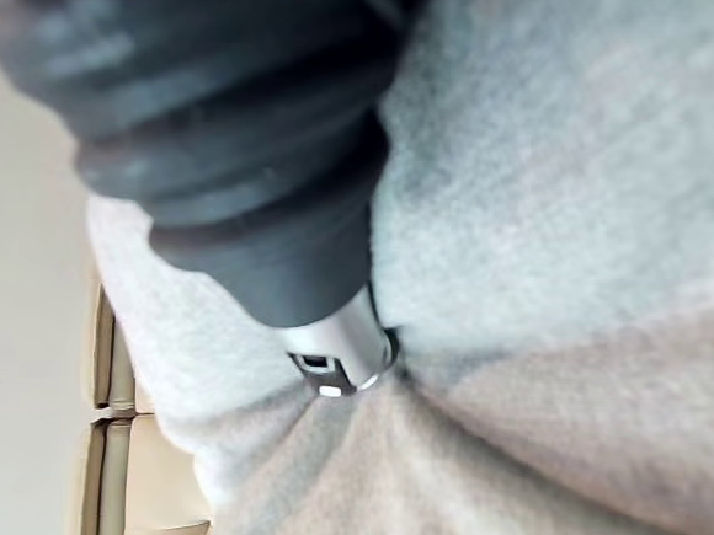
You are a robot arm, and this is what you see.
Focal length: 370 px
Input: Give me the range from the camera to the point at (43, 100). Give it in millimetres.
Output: 52 millimetres
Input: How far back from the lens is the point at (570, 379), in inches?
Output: 2.3 inches
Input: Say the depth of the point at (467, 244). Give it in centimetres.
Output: 6.2 centimetres
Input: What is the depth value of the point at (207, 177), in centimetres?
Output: 5.0 centimetres
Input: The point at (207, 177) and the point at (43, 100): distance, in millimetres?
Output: 27 millimetres
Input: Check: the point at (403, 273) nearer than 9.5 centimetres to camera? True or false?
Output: true
